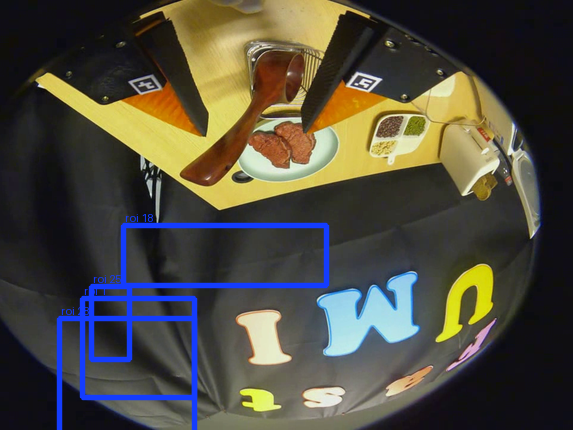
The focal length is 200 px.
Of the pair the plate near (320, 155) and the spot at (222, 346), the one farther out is the spot at (222, 346).
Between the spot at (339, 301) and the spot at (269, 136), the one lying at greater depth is the spot at (339, 301).
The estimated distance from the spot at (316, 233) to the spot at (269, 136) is 16 inches.
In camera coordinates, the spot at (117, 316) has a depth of 15 inches.
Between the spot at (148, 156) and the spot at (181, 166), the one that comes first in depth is the spot at (148, 156).
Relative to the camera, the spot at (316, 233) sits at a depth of 24 inches.
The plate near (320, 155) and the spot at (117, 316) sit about 34 inches from each other.
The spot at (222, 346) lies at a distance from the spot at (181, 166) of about 30 inches.
